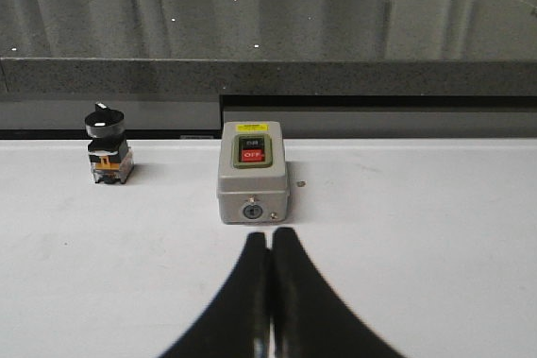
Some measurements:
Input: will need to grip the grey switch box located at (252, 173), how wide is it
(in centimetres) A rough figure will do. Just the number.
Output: 6
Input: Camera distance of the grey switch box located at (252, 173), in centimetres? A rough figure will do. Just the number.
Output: 38
